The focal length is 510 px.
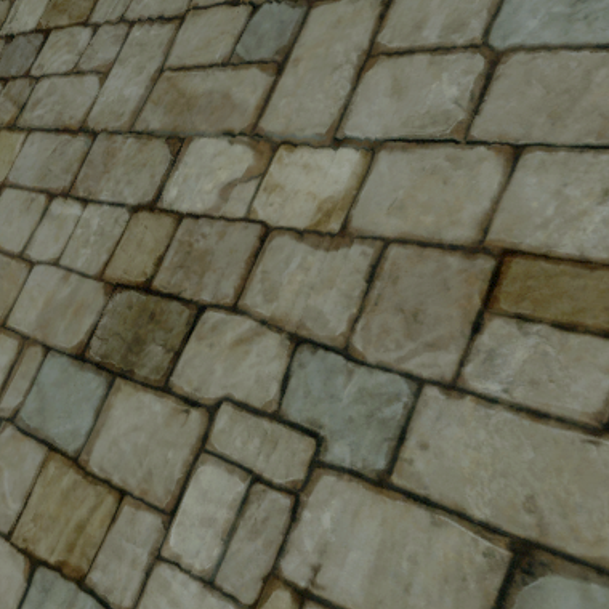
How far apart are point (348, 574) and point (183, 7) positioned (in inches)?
108

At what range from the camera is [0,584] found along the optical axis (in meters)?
1.75

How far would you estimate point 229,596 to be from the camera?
1409 mm

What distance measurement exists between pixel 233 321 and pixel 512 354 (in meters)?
0.91

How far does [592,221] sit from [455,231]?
350 millimetres

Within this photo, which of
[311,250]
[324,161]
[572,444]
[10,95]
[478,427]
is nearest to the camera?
[572,444]

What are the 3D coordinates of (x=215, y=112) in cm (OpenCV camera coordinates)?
(-39, -80, 231)

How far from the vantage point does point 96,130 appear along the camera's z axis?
8.73 ft

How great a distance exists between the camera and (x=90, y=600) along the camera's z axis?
159 cm

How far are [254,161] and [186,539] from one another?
4.65ft

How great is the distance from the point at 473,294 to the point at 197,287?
99cm

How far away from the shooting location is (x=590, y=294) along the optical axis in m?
1.37

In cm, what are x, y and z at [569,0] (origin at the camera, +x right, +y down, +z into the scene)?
(82, -93, 179)

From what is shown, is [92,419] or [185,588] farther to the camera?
[92,419]

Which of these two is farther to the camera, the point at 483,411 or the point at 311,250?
the point at 311,250

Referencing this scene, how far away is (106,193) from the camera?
242cm

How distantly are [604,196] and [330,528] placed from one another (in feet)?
3.84

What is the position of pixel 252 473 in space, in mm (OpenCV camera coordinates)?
(-164, 532, 1541)

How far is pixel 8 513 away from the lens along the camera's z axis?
188 centimetres

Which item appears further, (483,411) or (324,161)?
(324,161)

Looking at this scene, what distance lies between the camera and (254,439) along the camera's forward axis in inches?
62.2

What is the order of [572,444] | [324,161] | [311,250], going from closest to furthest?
[572,444] < [311,250] < [324,161]

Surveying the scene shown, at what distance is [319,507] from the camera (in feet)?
4.64
